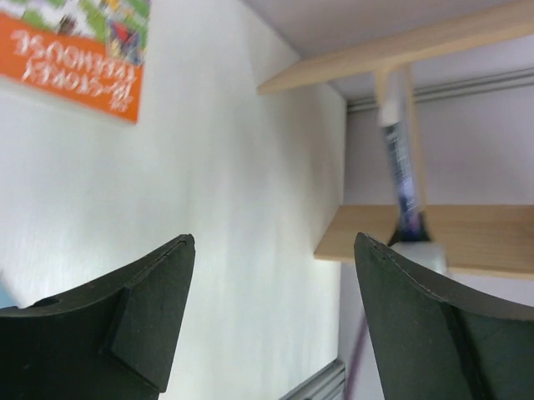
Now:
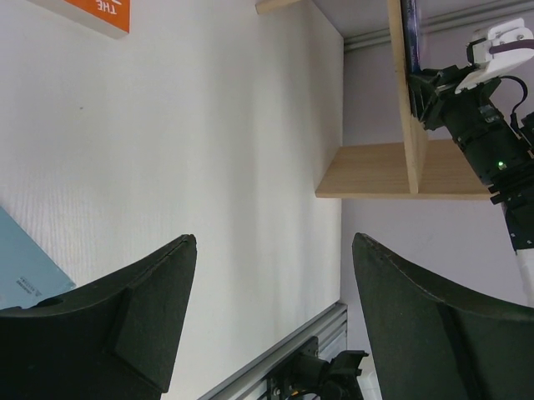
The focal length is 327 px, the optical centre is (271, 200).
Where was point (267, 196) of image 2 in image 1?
[263, 259]
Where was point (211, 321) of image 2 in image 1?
[199, 388]
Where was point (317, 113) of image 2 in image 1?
[317, 175]
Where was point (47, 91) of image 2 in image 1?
[60, 181]
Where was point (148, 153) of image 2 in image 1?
[148, 228]
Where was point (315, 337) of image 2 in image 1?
[310, 398]
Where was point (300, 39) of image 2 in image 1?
[303, 108]
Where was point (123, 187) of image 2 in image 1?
[122, 261]
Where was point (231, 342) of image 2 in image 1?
out of view
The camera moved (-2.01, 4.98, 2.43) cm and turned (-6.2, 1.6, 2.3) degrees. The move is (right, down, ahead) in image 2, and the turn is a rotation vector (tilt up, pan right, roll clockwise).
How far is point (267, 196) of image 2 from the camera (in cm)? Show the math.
Match in image 1: (263, 259)
Lens distortion: small
Without the rotation = (263, 259) rotated by (6.2, -1.6, -2.3) degrees = (256, 224)
Shift in y = 224 − 196 = 28 px
Pixels from centre = 224 − 200 = 24 px
Depth = (focal length × move down − pixels from centre × move ahead) ÷ shift = (327 × 4.98 − 24 × 2.43) ÷ 28 = (1628.46 − 58.32) ÷ 28 = 1570.14 ÷ 28 = 56.1 cm
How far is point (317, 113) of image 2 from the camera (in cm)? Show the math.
Match in image 1: (317, 175)
Lens distortion: small
Without the rotation = (317, 175) rotated by (6.2, -1.6, -2.3) degrees = (307, 137)
Shift in y = 137 − 113 = 24 px
Pixels from centre = 137 − 200 = -63 px
Depth = (focal length × move down − pixels from centre × move ahead) ÷ shift = (327 × 4.98 − (-63) × 2.43) ÷ 24 = (1628.46 − (-153.09)) ÷ 24 = 1781.55 ÷ 24 = 74.2 cm
